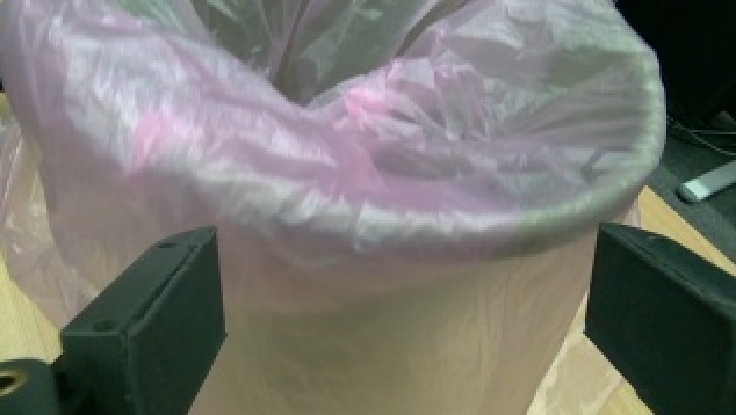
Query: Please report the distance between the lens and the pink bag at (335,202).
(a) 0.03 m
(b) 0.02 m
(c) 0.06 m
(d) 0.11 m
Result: (d)
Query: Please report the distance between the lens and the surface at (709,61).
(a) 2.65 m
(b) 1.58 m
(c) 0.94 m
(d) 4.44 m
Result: (b)
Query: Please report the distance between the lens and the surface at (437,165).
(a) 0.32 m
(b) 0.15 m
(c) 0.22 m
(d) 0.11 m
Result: (b)
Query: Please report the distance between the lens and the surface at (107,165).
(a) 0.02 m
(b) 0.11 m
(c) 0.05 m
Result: (b)
